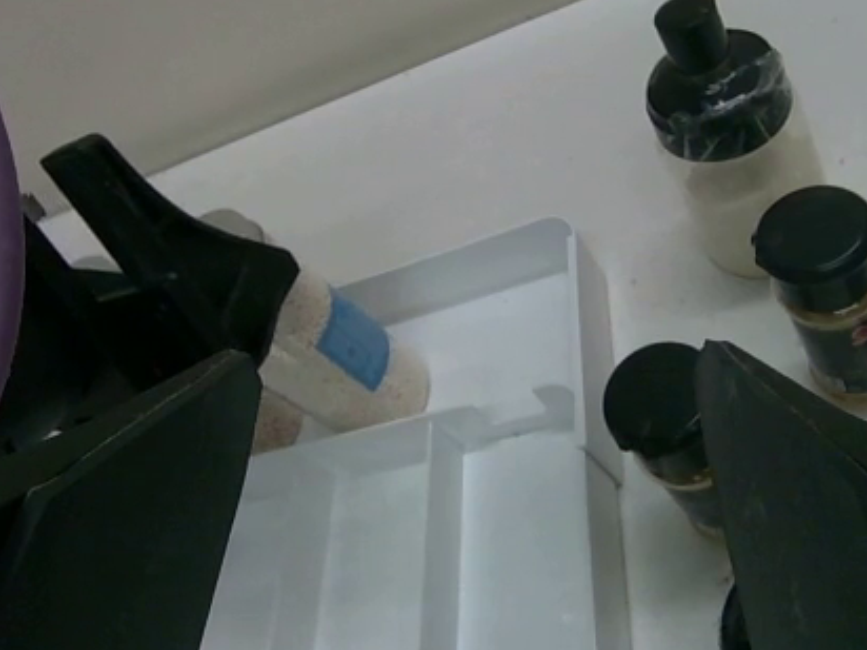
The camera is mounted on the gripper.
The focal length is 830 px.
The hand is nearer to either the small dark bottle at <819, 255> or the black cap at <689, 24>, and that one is the small dark bottle.
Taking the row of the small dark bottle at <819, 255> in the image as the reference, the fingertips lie below it.
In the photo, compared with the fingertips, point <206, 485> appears lower.
